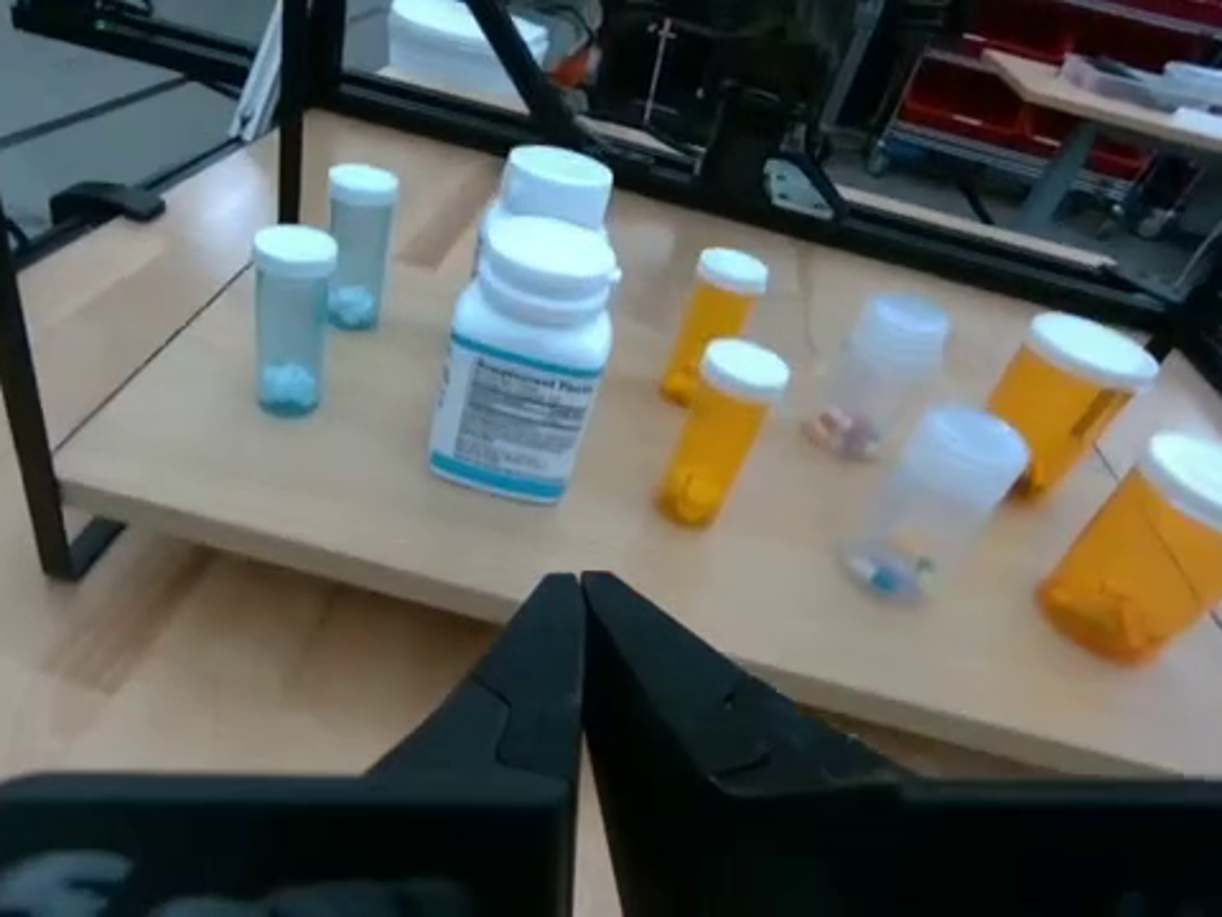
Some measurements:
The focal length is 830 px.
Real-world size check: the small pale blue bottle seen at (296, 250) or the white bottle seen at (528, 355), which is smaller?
The small pale blue bottle.
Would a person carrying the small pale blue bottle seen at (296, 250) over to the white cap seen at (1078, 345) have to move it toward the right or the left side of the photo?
Right.
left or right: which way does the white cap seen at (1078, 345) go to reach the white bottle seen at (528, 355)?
Left.
